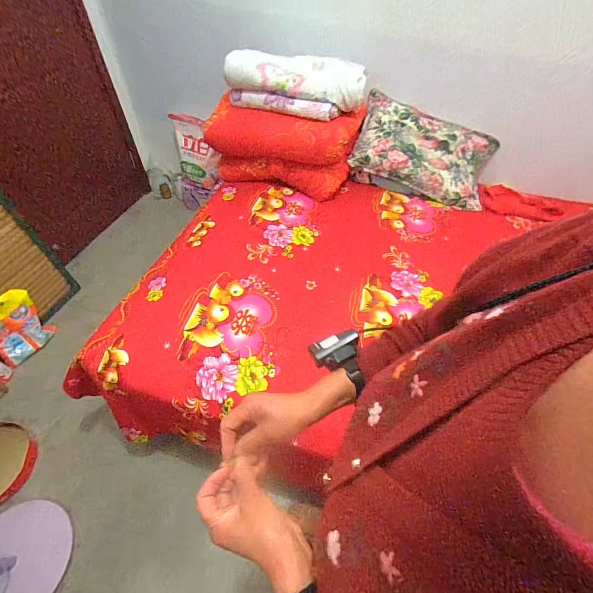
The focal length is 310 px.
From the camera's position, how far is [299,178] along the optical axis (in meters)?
1.34

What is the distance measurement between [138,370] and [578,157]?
2067 millimetres

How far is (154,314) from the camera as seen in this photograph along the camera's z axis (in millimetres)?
979

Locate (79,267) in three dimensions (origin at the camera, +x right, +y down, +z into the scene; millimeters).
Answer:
(-1125, -151, 1633)

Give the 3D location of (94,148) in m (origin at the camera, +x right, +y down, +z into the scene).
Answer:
(-1.147, -0.838, 1.786)

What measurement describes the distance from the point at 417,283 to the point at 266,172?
78.0 cm

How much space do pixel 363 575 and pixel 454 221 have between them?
1.43 meters

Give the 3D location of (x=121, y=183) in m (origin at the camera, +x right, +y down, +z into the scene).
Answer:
(-1.110, -0.719, 1.993)

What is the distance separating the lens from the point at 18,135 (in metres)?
1.58

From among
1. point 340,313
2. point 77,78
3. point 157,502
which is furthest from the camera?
point 77,78

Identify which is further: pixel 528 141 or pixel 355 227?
pixel 528 141

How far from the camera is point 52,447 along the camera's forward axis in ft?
3.65

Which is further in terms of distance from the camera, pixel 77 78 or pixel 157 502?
pixel 77 78

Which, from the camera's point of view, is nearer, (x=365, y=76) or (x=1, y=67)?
(x=365, y=76)

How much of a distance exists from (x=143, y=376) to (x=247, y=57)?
1.17 m

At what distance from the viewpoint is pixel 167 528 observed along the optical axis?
1112 mm

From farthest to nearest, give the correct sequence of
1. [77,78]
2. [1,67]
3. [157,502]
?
1. [77,78]
2. [1,67]
3. [157,502]

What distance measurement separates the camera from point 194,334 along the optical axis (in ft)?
3.06

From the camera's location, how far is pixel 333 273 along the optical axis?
1.13 metres

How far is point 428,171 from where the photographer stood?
134.6 centimetres

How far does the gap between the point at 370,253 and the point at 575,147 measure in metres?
1.19

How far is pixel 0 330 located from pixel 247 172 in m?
1.21

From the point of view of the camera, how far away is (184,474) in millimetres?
1263
